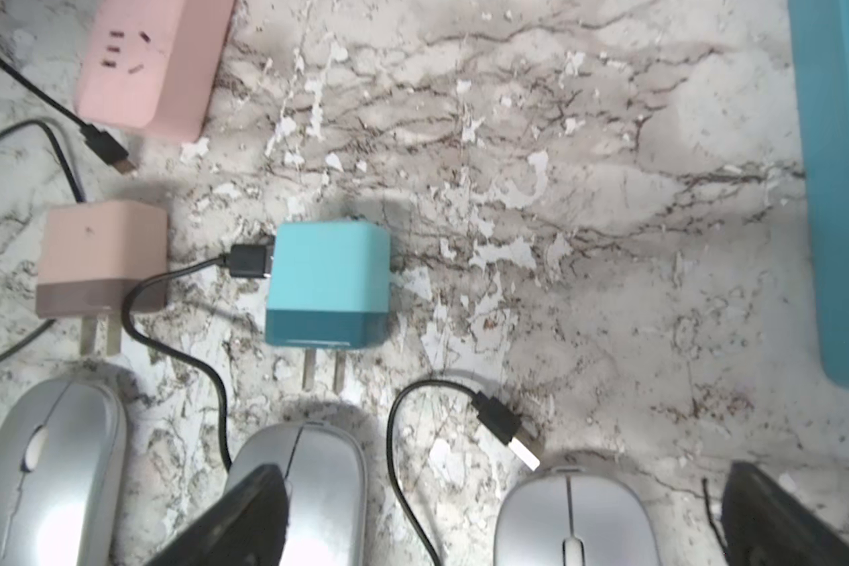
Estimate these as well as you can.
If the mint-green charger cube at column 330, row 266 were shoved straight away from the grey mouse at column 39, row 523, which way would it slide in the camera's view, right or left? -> Right.
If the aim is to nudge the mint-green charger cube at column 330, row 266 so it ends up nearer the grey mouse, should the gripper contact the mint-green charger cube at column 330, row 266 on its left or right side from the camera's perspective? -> Right.
